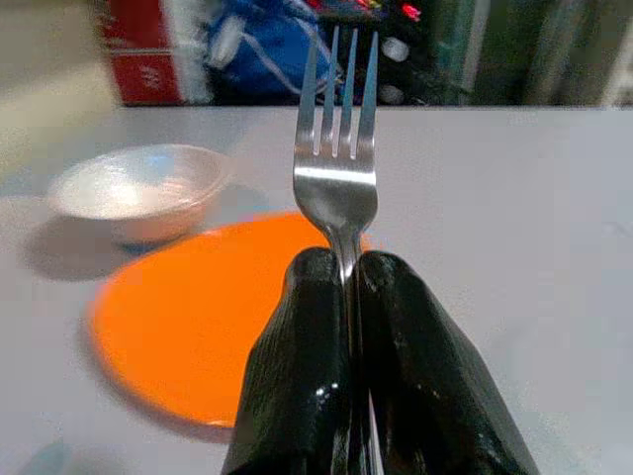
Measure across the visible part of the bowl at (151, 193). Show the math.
True size ≈ 15.0 cm
Edge pixels: (51, 204), (221, 187)
Size in the image = √((221 - 51)² + (204 - 187)²) = 171 px
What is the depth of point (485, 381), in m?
0.062
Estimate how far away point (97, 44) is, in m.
0.796
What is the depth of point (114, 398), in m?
0.244
